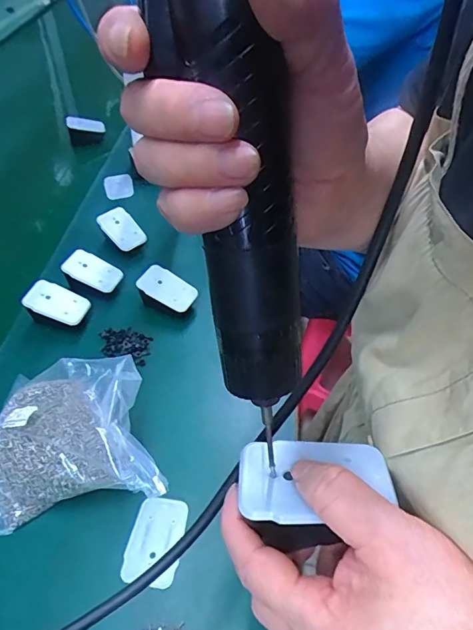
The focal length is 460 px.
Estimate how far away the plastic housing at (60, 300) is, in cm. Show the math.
Endpoints: (28, 290), (85, 316)
Actual size: about 7.6 cm
Apparent size = sqrt((85 - 28)^2 + (316 - 290)^2) = 63 px
Distance from the camera = focal length * actual size / apparent size = 460 * 7.6 / 63 = 55.5 cm
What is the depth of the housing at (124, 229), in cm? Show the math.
Endpoints: (107, 211), (137, 248)
Actual size: about 6.8 cm
Apparent size = sqrt((137 - 107)^2 + (248 - 211)^2) = 48 px
Distance from the camera = focal length * actual size / apparent size = 460 * 6.8 / 48 = 65.2 cm
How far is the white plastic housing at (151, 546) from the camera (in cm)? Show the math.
Endpoints: (168, 498), (151, 587)
Actual size: about 7.8 cm
Apparent size = sqrt((168 - 151)^2 + (587 - 498)^2) = 91 px
Distance from the camera = focal length * actual size / apparent size = 460 * 7.8 / 91 = 39.4 cm
